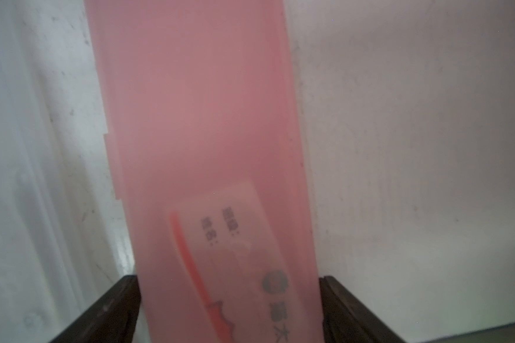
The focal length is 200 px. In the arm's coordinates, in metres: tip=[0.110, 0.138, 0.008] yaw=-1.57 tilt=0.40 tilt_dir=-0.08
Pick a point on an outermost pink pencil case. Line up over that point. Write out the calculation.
Outermost pink pencil case: pixel (195, 67)
Going straight down, the gripper lands at: (235, 281)
Error right in the picture ≈ -0.020 m
Error up in the picture ≈ 0.098 m
Picture right, in the arm's axes = (cos(yaw), sin(yaw)) = (cos(-1.57), sin(-1.57)) = (0.001, -1.000)
Picture up, in the arm's axes = (-sin(yaw), cos(yaw)) = (1.000, 0.001)
Move = error right × picture right + error up × picture up = -0.020 × (0.001, -1.000) + 0.098 × (1.000, 0.001) = (0.098, 0.020) m
New position = tip + move = (0.110, 0.138) + (0.098, 0.020) = (0.208, 0.158) m
Distance to move = √(0.098² + 0.020²) = 0.100 m
Already lined up (within 0.02 m)? 0.100 ≥ 0.02, so no
